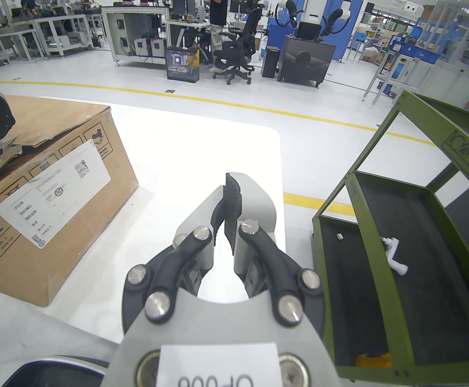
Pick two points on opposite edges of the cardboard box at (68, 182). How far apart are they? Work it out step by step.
True size ≈ 25.6 cm
Edges: (62, 284), (74, 101)
Size in the image = √((74 − 62)² + (284 − 101)²) = 183 px
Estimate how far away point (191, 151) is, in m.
0.460
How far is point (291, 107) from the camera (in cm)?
227.0
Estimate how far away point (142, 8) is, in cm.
242.3
